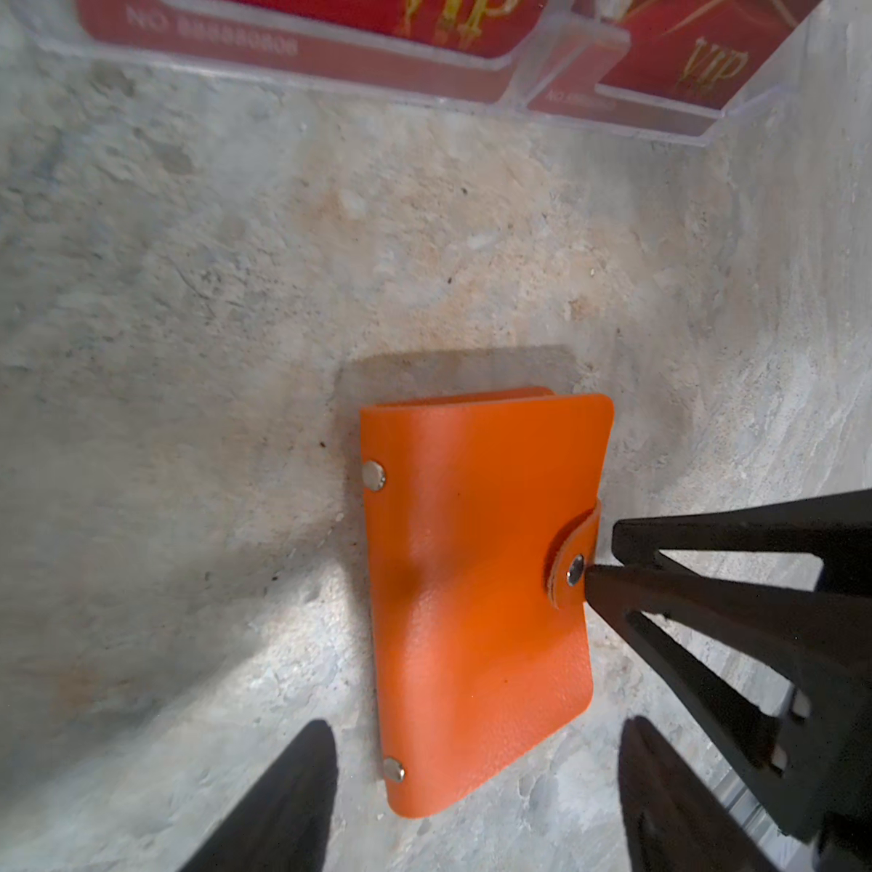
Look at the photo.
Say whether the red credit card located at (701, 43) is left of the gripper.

no

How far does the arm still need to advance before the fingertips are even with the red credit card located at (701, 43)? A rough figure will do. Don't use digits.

eleven centimetres

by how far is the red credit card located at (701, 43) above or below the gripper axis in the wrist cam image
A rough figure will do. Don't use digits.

twelve centimetres up

